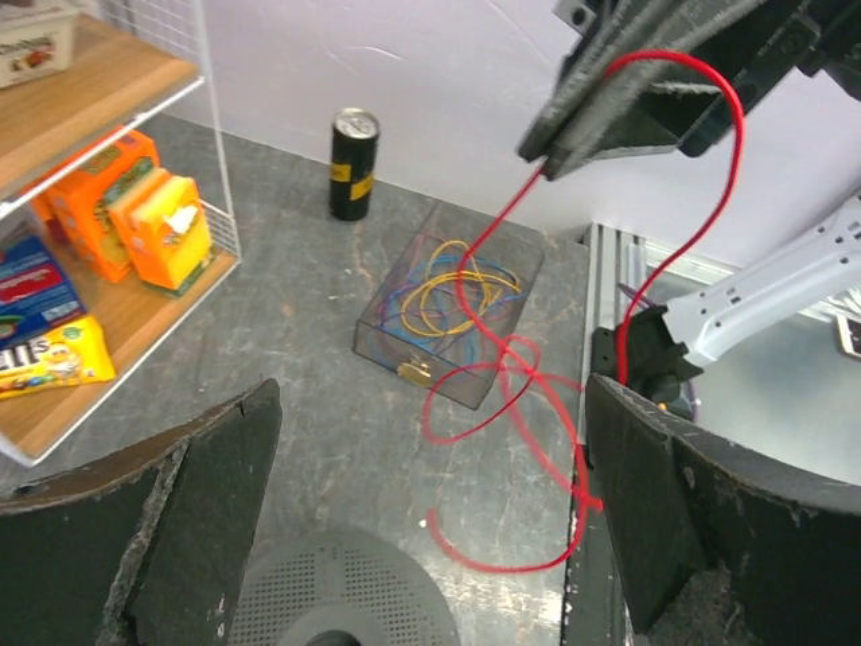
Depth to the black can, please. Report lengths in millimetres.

Along the camera's viewing axis, the black can is 636mm out.

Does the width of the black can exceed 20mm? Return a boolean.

True

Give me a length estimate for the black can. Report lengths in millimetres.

Lengthwise, the black can comes in at around 148mm.

